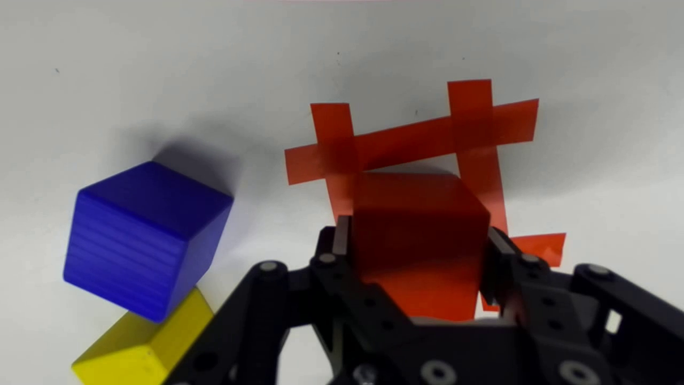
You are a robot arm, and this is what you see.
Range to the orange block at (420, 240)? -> 13.8 cm
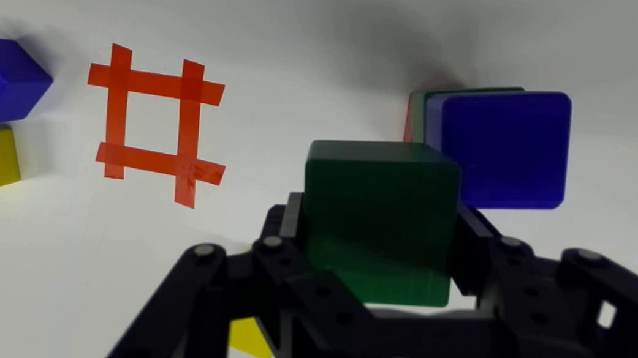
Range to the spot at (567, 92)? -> 31.4 cm
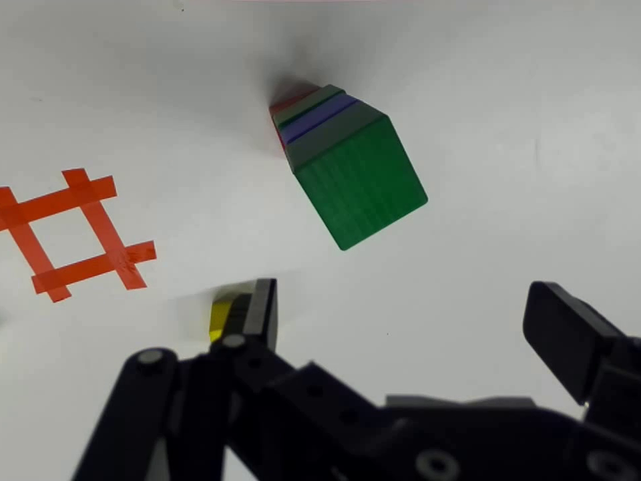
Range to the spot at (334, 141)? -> 20.8 cm
